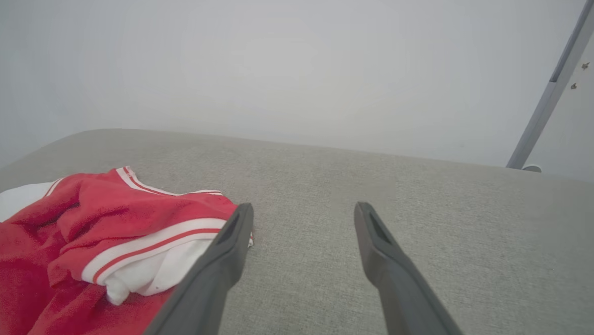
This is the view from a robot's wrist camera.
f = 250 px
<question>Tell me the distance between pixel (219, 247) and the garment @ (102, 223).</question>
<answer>About 159 millimeters.</answer>
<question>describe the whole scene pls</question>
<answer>Two dark gripper fingers reach in from the bottom edge over a flat grey surface. A bunched-up red cloth item with white parts and striped trim lies on the left, and the rest of the surface is mostly clear. Behind it is a plain pale wall, with a grey strip or post slanting up at the right edge.</answer>
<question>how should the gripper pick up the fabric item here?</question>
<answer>Pinch a raised fold, lift gently</answer>
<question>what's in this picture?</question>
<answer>A crumpled red and white piece of fabric lies on a plain grey surface, with two dark gripper fingers in the foreground.</answer>
